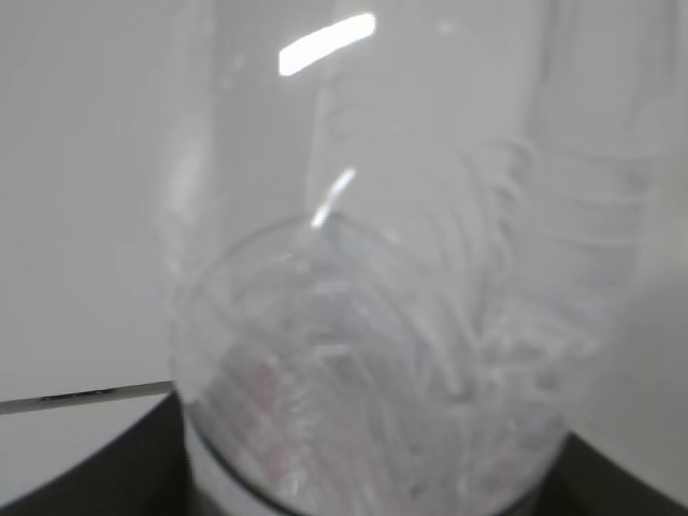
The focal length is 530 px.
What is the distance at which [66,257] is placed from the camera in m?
0.33

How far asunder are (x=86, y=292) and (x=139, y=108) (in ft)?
0.41

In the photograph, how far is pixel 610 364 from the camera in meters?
0.24

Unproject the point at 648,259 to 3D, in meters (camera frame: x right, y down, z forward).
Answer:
(0.129, 0.008, 0.226)

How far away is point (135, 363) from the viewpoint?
13.20 inches

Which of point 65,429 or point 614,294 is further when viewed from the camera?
point 65,429

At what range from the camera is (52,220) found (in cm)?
32.7

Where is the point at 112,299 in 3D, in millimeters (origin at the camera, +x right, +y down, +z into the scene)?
(-145, 37, 334)

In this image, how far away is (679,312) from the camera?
21.2cm

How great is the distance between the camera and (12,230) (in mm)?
322

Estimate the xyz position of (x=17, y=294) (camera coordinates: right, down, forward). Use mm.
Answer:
(-195, 32, 320)

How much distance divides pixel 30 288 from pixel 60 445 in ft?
0.32

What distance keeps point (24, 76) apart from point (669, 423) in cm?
39.0

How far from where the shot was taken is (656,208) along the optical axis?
0.22m

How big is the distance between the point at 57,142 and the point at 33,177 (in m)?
0.03

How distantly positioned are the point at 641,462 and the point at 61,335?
0.32 metres

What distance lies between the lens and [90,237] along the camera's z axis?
1.092 ft

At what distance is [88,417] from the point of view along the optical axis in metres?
0.33

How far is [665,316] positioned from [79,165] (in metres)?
0.33

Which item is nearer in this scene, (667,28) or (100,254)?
(667,28)

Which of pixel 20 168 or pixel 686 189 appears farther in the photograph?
pixel 20 168
